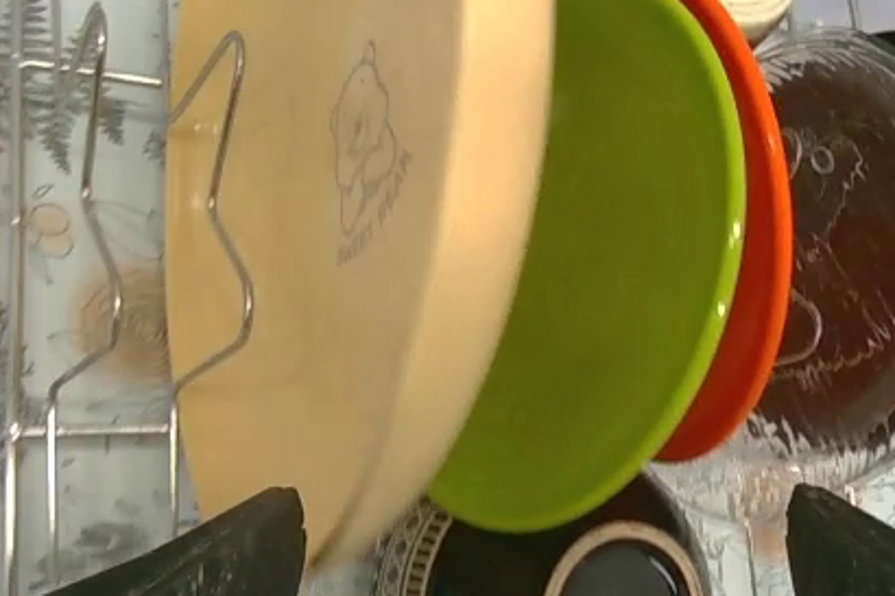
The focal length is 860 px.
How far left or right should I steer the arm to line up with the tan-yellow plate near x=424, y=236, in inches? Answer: left 0.6
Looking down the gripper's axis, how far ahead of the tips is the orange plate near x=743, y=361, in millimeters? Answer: 70
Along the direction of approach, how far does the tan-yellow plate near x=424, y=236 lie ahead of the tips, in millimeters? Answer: 9
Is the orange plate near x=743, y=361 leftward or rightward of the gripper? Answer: right
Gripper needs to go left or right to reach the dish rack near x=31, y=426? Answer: left
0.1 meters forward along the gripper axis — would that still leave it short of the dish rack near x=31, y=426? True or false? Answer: false
